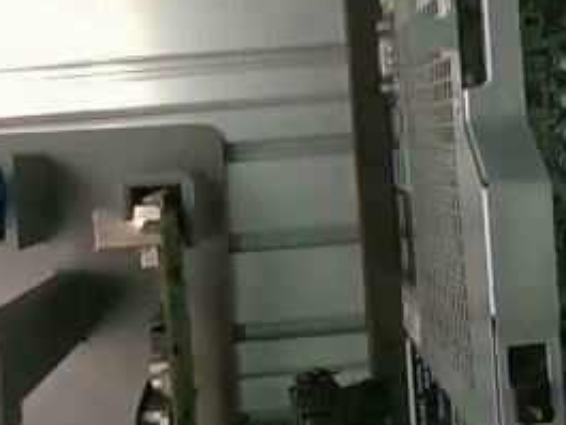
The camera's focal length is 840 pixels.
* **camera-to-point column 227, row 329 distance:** 37.2 centimeters
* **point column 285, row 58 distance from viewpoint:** 36.3 centimeters
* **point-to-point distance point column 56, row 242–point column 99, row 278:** 2.4 centimeters
